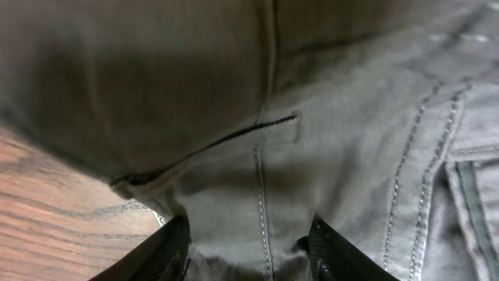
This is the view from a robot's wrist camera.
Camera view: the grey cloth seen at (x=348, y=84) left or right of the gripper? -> Right.
